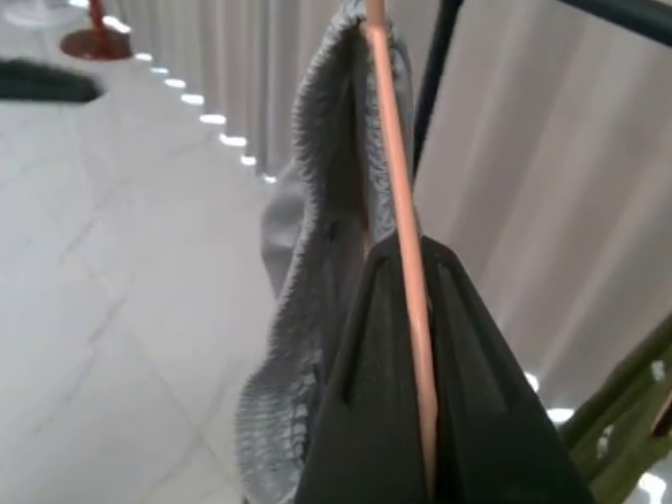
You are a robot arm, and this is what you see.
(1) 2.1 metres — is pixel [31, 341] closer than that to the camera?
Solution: Yes.
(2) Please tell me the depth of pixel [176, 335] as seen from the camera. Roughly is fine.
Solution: Approximately 152 centimetres.
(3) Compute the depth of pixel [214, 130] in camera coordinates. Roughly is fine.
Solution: Approximately 236 centimetres.
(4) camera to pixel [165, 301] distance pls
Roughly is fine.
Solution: Approximately 161 centimetres.
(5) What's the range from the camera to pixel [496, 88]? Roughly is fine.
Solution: Approximately 120 centimetres.
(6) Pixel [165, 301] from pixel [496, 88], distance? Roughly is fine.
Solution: Approximately 111 centimetres.
